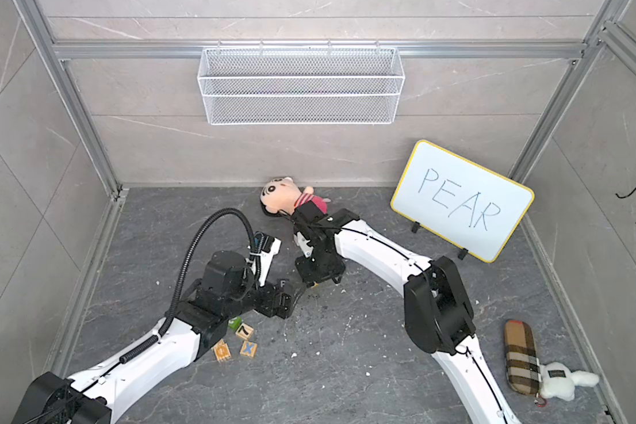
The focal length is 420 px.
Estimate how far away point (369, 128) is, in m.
1.12
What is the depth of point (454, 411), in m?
0.84
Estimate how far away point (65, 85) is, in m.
0.98
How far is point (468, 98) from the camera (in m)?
1.06
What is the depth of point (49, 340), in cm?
97.6
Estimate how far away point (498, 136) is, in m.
1.14
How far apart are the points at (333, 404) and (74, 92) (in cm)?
92.5
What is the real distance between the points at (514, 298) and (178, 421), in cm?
80.7
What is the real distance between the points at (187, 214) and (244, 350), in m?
0.44
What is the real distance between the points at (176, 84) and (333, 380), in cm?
77.8
